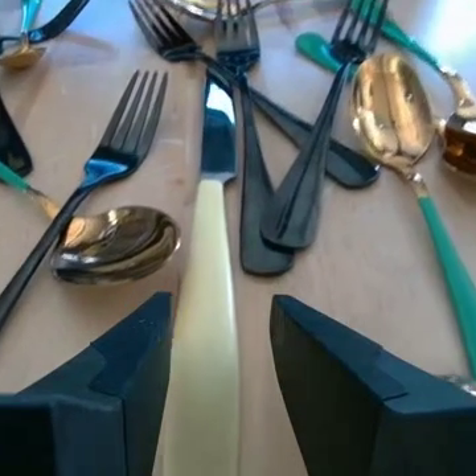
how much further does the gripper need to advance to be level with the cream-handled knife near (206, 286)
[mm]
34 millimetres

